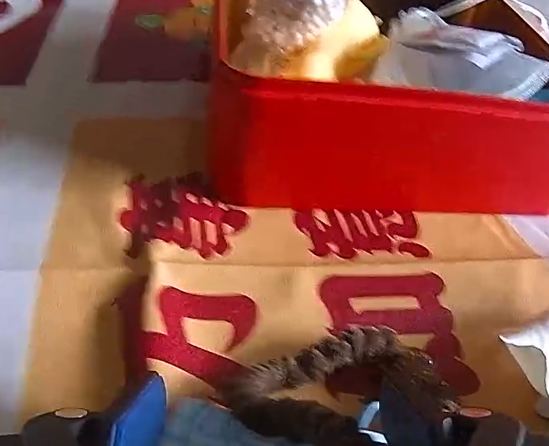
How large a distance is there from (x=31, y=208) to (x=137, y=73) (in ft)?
0.409

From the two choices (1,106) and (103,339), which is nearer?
(103,339)

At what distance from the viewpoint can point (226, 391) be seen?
177mm

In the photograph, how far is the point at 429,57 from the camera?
0.261 m

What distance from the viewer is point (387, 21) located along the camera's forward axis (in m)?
0.382

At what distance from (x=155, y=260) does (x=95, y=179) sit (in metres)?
0.063

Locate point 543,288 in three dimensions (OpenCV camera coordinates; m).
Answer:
(0.113, 0.027, 0.229)

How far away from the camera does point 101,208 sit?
24.1 cm

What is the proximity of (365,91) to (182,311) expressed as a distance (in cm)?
10.6

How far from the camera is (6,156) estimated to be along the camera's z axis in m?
0.260

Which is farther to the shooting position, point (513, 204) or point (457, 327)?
point (513, 204)

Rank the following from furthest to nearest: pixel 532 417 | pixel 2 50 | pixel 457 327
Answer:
pixel 2 50 > pixel 457 327 > pixel 532 417

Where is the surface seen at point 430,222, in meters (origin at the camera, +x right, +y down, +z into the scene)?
(0.070, -0.001, 0.260)

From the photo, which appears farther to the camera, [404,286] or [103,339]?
[404,286]

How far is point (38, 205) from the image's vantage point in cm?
23.8

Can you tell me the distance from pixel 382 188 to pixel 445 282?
50mm

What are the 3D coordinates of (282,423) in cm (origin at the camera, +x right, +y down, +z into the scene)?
(0.2, 5.4, 15.4)

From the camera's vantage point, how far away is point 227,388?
179 mm

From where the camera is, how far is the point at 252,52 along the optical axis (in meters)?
0.278

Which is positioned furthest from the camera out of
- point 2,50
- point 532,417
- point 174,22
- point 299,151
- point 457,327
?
point 174,22

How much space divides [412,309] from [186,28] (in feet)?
0.838

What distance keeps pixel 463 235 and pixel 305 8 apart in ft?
0.418

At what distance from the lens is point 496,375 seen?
7.81 inches
